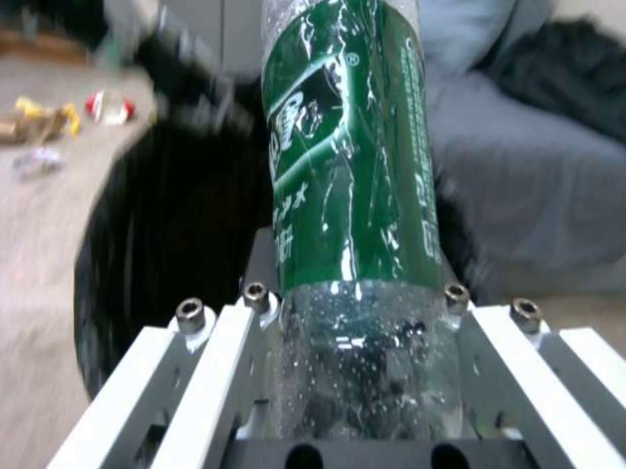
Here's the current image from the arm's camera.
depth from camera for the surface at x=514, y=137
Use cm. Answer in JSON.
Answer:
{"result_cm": 56.5}
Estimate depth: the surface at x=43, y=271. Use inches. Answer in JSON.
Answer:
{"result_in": 23.7}
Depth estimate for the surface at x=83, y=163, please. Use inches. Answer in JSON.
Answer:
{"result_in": 36.3}
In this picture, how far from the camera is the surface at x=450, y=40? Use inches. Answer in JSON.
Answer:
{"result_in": 42.9}
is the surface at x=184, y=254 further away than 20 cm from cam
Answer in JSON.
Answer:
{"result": true}
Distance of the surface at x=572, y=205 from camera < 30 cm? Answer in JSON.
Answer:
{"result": false}
